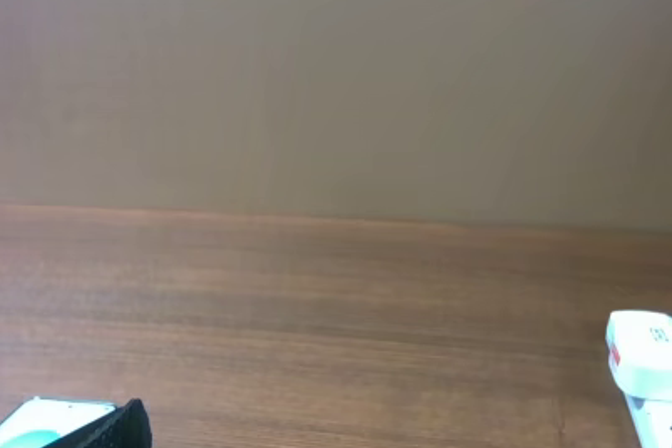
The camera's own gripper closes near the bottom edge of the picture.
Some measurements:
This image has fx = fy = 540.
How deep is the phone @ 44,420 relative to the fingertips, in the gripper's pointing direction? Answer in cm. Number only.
18.6

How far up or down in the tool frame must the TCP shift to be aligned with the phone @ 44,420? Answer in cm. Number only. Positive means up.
-17.4

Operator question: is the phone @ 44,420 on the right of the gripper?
Nope.

